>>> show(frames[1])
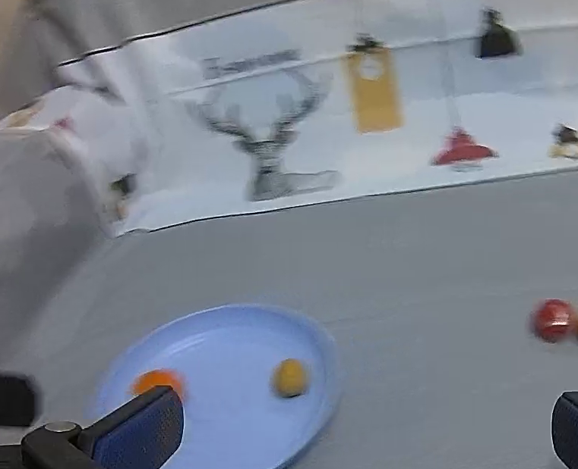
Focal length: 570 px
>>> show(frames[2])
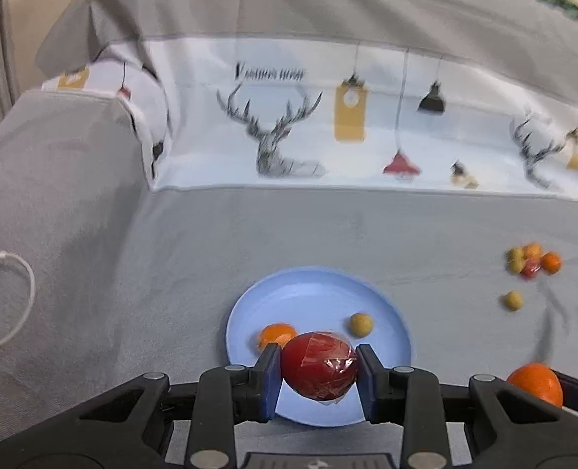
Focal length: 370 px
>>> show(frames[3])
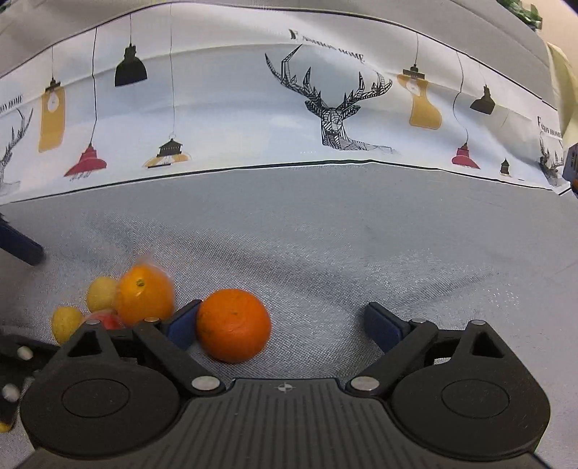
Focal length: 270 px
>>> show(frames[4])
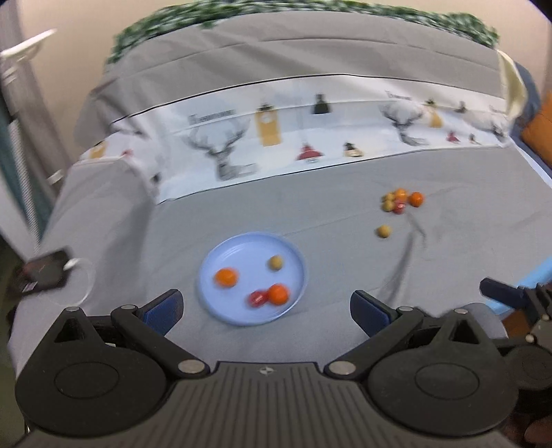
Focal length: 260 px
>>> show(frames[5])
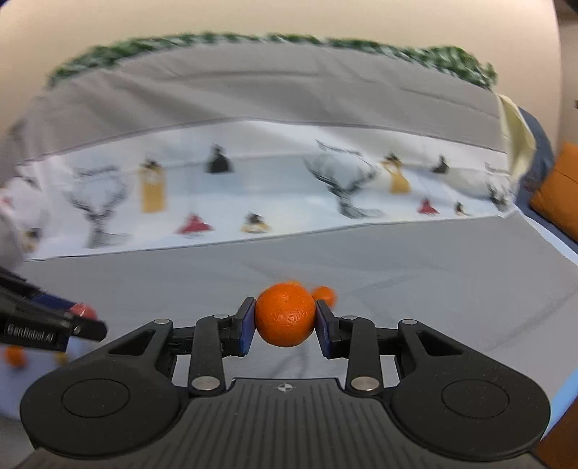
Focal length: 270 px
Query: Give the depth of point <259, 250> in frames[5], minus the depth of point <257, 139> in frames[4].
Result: -21.9 cm.
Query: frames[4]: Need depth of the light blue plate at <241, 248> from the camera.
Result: 52.2 cm.
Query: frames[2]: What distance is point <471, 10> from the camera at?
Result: 59.0 cm.
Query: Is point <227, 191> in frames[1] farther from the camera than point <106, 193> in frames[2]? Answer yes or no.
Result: Yes.
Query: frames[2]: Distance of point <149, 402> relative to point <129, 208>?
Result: 43.6 cm.
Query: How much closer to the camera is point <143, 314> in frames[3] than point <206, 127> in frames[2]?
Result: 52.1 cm.
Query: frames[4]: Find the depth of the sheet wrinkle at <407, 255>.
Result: 47.3 cm.
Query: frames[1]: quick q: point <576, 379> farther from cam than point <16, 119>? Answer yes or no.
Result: No.
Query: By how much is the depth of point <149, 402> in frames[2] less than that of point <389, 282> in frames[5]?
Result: 35.1 cm.
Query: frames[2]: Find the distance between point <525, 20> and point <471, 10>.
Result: 14.9 cm.
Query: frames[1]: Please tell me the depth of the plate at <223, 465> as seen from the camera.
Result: 37.6 cm.
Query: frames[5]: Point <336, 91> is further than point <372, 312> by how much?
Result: 21.2 cm.
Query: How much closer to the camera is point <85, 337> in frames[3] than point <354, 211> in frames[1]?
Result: 57.5 cm.
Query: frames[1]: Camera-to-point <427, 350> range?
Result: 43.3 cm.
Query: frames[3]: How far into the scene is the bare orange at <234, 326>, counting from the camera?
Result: 11.9 cm.
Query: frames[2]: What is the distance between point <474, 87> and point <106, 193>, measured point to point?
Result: 69.2 cm.
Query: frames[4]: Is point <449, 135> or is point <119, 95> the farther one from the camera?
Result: Point <449, 135>.
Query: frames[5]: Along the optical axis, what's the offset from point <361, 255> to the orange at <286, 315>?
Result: -38.0 cm.
